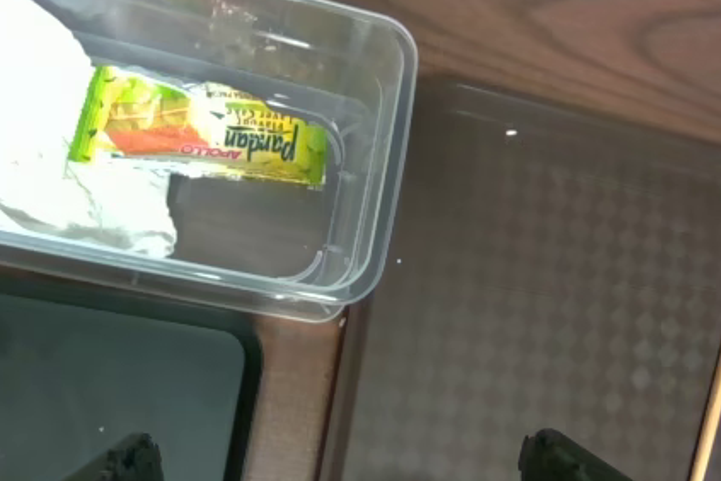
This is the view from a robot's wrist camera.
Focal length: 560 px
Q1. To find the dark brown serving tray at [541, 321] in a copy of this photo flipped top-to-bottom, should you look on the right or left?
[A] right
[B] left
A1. A

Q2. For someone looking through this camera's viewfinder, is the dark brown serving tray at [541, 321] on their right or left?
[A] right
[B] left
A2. A

